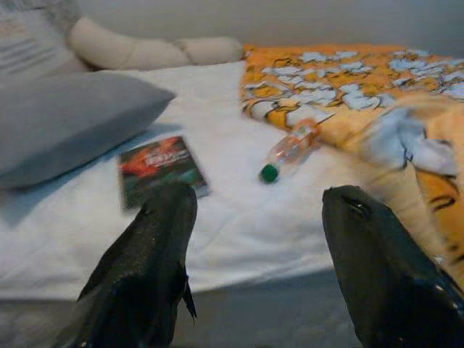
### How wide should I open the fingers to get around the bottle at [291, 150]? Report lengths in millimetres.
55 millimetres.

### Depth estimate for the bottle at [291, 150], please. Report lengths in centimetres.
54.6 centimetres.

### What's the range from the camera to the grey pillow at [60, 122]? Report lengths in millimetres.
507 millimetres.

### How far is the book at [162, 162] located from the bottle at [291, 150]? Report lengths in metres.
0.241 metres.

